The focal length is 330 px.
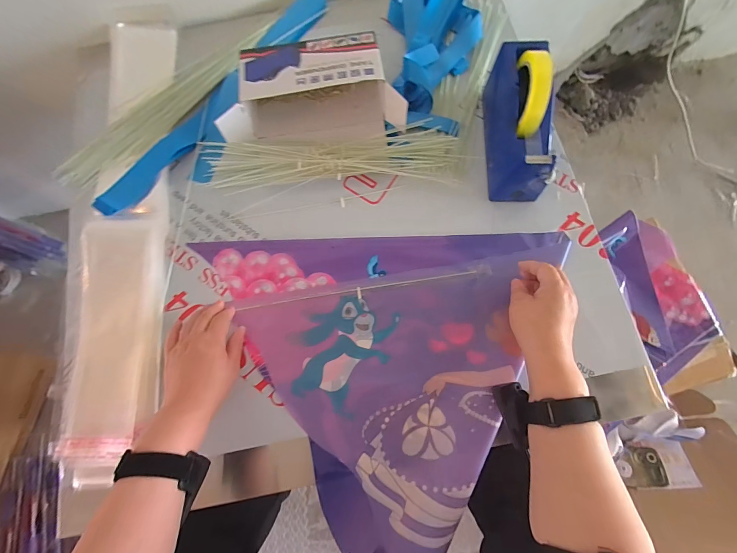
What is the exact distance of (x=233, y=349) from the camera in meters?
0.418

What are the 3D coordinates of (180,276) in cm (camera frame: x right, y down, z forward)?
(-28.0, 0.0, 49.4)

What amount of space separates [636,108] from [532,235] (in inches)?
36.11

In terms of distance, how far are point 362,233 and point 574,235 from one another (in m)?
0.310

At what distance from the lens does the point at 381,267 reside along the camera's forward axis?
490 millimetres

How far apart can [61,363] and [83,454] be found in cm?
12.9

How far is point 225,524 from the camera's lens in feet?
1.373

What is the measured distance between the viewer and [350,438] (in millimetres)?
429

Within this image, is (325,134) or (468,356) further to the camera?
(325,134)

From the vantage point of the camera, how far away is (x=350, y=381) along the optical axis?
44.8cm

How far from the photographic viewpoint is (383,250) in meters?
0.496

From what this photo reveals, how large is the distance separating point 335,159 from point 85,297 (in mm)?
407

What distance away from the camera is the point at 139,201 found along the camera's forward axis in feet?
1.673

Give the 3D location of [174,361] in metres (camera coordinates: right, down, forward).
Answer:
(-0.229, 0.100, 0.391)

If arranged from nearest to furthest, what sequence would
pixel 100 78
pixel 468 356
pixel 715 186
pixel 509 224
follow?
1. pixel 468 356
2. pixel 509 224
3. pixel 100 78
4. pixel 715 186

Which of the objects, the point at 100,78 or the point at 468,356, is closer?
the point at 468,356

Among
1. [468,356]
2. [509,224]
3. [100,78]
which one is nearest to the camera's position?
[468,356]

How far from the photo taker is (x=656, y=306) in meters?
0.746

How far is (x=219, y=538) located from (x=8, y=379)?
0.770 meters

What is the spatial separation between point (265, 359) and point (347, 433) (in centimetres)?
14.7

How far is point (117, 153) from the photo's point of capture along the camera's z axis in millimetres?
524

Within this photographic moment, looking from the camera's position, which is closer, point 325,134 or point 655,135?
point 325,134

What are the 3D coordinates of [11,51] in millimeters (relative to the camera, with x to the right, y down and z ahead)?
(-902, -568, 839)
